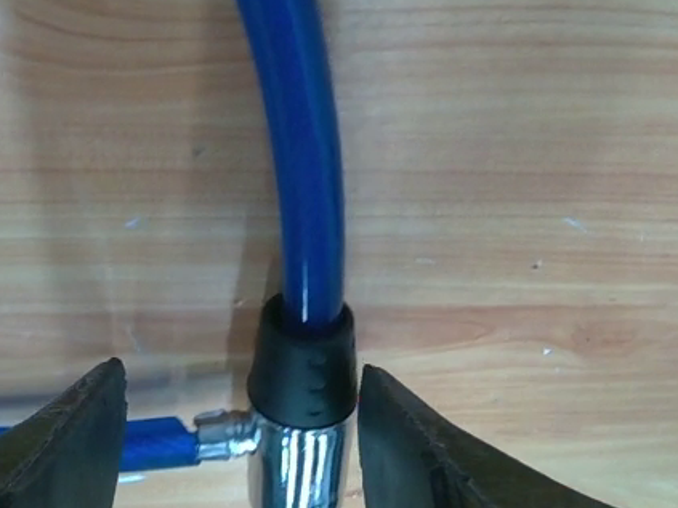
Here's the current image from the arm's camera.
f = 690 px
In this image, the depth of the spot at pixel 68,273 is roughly 14 centimetres.
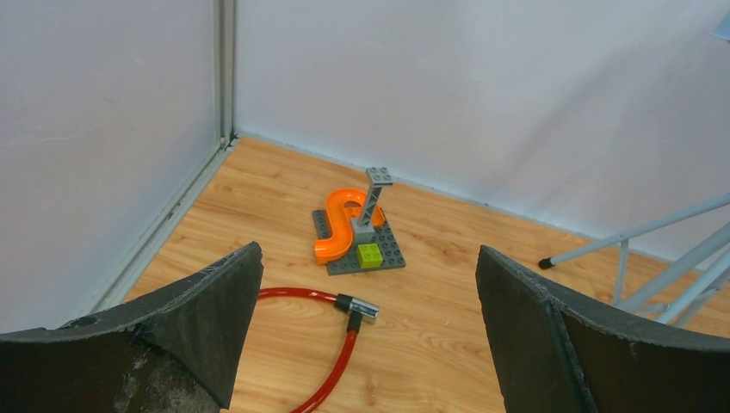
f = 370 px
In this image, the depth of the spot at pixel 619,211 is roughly 77 centimetres.
